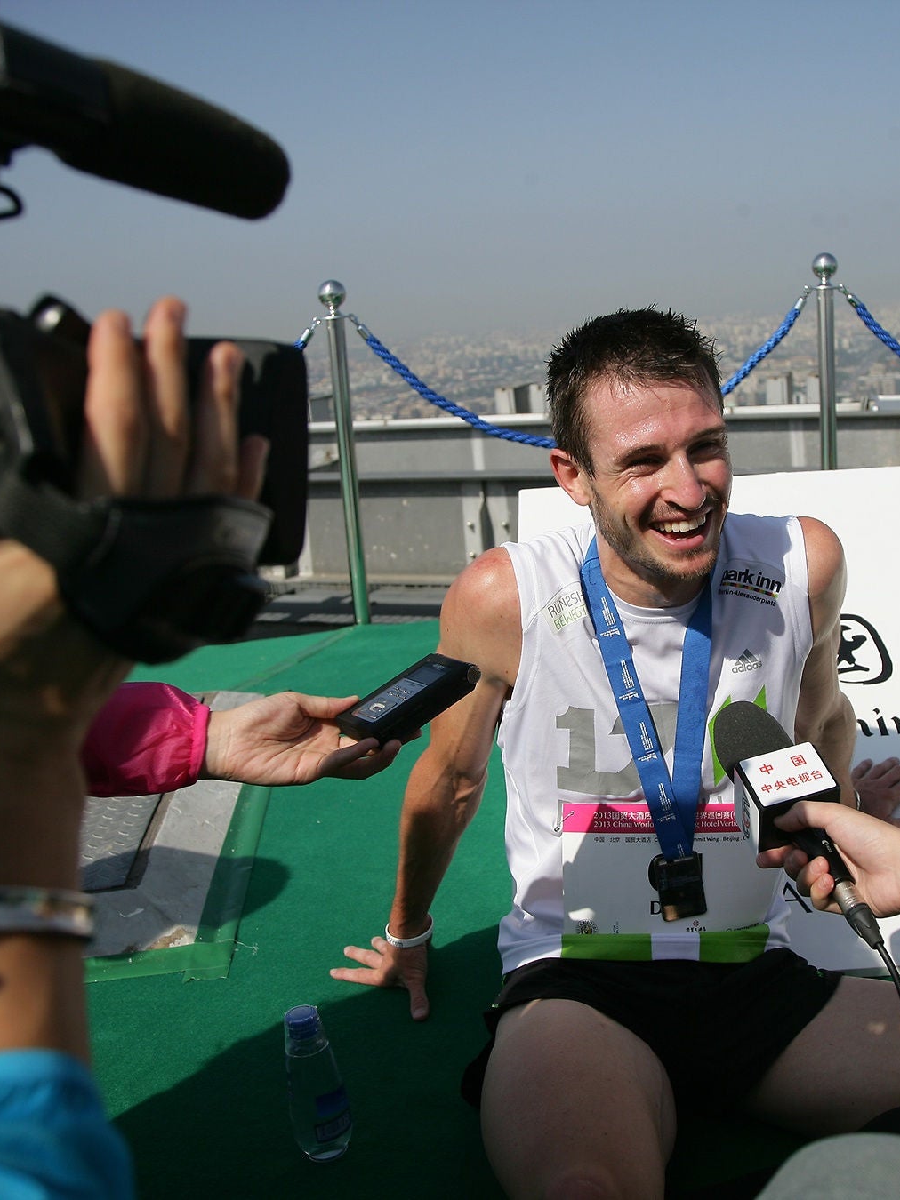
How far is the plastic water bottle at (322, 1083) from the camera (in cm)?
235.4
